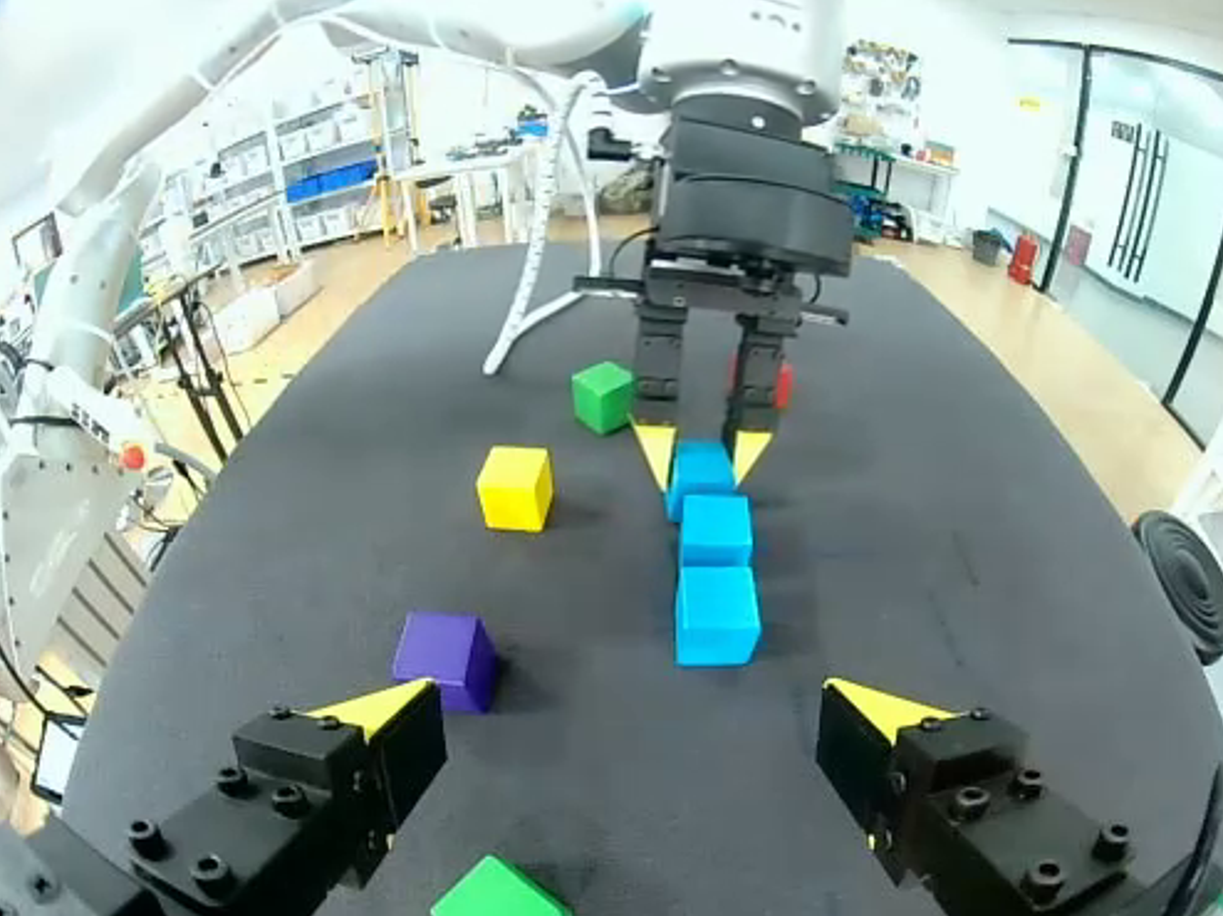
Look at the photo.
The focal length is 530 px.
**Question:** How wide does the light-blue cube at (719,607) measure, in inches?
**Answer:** 1.2

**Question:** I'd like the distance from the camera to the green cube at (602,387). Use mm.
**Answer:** 309

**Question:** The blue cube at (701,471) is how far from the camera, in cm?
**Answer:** 25.9

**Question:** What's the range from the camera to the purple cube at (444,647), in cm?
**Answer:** 18.0

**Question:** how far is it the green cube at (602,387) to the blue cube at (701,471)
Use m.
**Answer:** 0.091

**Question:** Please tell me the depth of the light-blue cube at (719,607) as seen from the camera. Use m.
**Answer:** 0.198

